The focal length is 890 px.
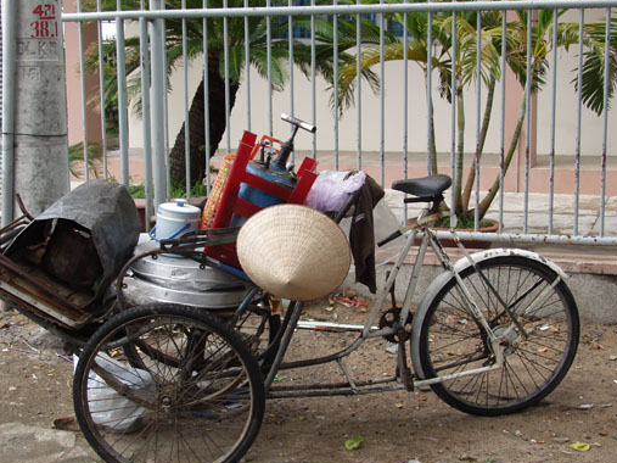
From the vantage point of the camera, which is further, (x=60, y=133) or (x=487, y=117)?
(x=487, y=117)

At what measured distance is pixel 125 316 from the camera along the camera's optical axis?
3534 mm

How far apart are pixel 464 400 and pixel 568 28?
298 centimetres

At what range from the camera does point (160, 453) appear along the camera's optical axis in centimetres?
386

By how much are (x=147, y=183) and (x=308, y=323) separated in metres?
2.24

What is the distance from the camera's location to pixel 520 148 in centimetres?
995

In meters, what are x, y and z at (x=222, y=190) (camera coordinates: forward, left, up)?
(3.72, 0.36, 0.17)

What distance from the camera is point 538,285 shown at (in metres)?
4.17

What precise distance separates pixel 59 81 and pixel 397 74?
7373mm

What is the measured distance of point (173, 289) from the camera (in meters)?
3.73

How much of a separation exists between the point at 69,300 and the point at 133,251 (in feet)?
1.19

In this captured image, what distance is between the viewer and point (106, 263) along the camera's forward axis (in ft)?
12.2

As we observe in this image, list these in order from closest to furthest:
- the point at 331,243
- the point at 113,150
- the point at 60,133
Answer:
the point at 331,243 → the point at 60,133 → the point at 113,150

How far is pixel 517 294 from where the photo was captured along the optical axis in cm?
424

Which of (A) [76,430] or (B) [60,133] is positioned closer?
(A) [76,430]

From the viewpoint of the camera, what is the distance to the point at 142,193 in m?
8.42

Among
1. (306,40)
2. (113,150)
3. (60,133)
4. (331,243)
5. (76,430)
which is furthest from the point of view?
(113,150)

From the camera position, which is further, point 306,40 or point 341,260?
point 306,40

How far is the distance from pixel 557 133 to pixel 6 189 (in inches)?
314

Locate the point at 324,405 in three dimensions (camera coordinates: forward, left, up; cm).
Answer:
(440, -8, -86)

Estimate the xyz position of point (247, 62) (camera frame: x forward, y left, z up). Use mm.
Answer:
(5821, 395, 1094)

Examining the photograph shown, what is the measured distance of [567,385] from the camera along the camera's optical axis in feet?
15.0

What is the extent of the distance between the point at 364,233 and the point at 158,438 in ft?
4.30
